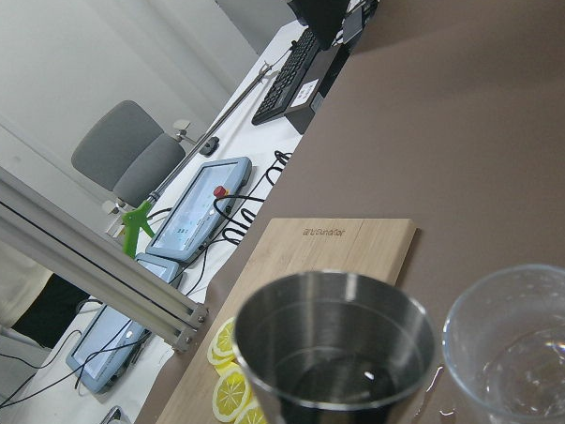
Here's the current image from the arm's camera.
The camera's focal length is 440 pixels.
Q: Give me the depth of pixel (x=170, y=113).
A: 274.0 cm
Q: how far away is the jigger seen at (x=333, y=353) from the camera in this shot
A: 24.2 cm
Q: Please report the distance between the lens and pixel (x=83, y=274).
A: 51.4 cm
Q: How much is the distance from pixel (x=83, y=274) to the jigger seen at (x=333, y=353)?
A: 37.8 cm
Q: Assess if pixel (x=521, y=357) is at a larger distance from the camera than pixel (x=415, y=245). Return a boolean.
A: false
